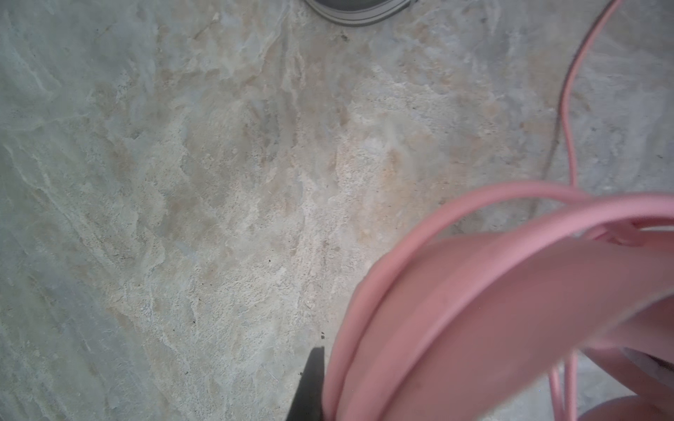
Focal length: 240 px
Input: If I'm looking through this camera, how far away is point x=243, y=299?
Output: I'd say 10.0 inches.
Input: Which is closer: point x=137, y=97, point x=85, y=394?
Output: I'd say point x=137, y=97.
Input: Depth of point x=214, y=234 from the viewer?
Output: 9.9 inches.
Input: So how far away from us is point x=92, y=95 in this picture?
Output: That's 9.9 inches.
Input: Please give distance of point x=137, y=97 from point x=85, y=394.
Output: Somewhere around 13.2 inches.
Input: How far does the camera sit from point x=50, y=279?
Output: About 10.9 inches from the camera.
